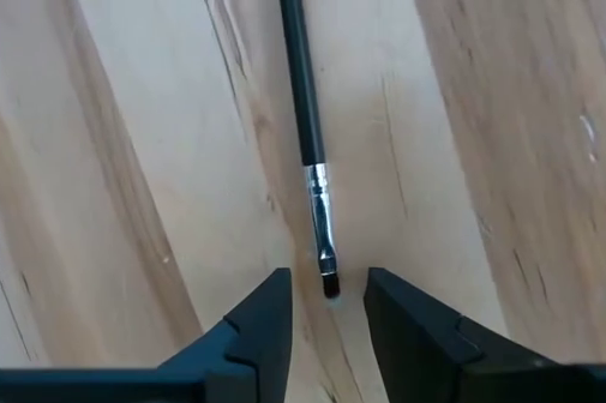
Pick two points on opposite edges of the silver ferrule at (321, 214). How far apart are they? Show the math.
True span ≈ 2.6 cm
Edge pixels: (314, 164), (329, 273)
Span in the image = √((329 - 314)² + (273 - 164)²) = 110 px
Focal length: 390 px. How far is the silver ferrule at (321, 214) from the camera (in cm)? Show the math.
Depth = focal length · true span / span in the image = 390 · 2.6 / 110 = 9.2 cm
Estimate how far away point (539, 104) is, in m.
0.08
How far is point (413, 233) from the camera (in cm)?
8.6
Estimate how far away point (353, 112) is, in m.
0.08
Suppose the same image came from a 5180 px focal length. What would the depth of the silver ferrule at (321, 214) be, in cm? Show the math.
Depth = focal length · true span / span in the image = 5180 · 2.6 / 110 = 122.4 cm
